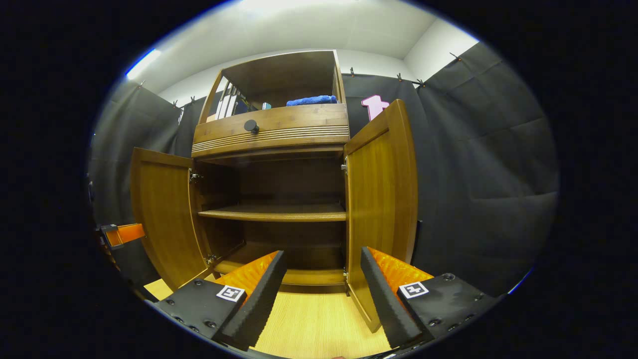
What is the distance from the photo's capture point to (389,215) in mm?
215

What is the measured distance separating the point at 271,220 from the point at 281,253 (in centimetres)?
36.6

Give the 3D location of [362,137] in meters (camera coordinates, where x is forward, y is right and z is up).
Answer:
(0.300, 0.085, 0.105)

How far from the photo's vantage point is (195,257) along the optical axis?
410 mm

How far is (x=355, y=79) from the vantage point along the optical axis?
0.90 meters

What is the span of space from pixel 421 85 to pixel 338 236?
4.655 ft

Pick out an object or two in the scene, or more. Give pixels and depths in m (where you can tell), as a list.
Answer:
- light wooden tabletop (319, 324)
- shelf (273, 213): 0.539 m

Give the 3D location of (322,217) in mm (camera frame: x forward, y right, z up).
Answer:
(473, 7, -118)

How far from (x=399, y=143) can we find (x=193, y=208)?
0.67 m

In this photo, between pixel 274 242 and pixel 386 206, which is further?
pixel 274 242

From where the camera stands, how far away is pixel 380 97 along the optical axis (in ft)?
2.88

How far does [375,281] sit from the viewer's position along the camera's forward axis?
85 mm

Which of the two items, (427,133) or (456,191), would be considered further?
(427,133)

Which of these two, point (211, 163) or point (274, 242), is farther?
point (274, 242)

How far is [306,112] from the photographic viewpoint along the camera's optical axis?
0.46 metres

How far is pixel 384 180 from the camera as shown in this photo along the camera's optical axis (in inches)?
9.12

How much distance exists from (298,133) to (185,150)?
1.06 metres

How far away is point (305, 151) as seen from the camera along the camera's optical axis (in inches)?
18.69
